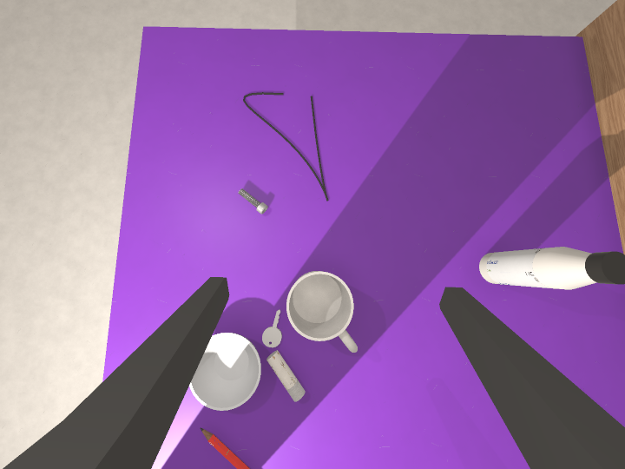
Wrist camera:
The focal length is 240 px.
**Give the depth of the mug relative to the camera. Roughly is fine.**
about 339 millimetres

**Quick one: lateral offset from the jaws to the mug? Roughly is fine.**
left by 2 millimetres

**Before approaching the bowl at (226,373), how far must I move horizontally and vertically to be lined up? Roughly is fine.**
left by 130 millimetres, then down by 241 millimetres

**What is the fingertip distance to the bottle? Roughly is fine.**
about 284 millimetres

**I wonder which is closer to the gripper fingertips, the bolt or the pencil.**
the bolt

